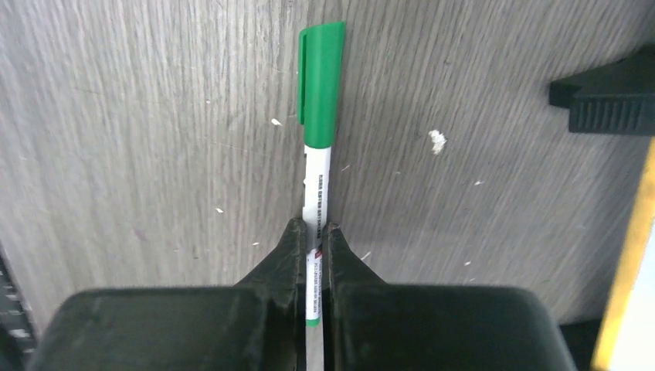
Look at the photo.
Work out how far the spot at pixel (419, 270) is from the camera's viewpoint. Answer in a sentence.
The distance between the lens and the spot at pixel (419, 270) is 16.5 centimeters.
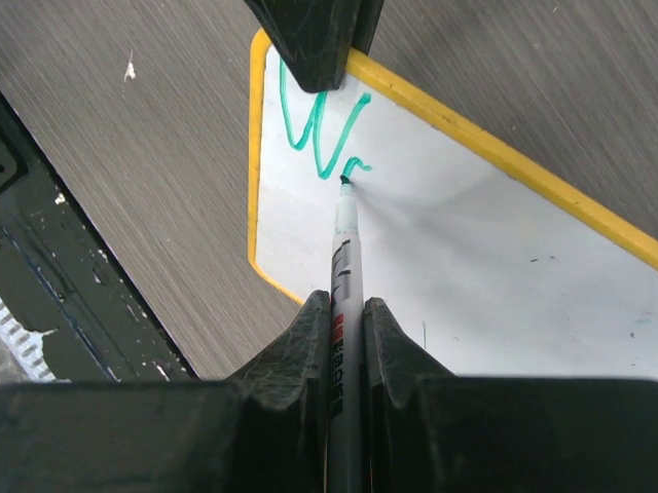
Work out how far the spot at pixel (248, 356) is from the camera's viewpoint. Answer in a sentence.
The distance between the lens and the spot at pixel (248, 356) is 35.5 centimeters.
